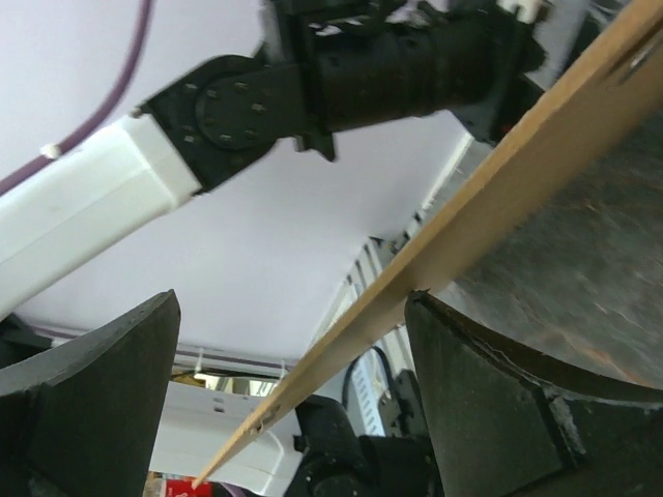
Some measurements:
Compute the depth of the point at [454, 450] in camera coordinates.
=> about 10.6 cm
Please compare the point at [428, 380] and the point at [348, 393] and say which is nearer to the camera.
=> the point at [428, 380]
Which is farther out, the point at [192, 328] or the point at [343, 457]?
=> the point at [192, 328]
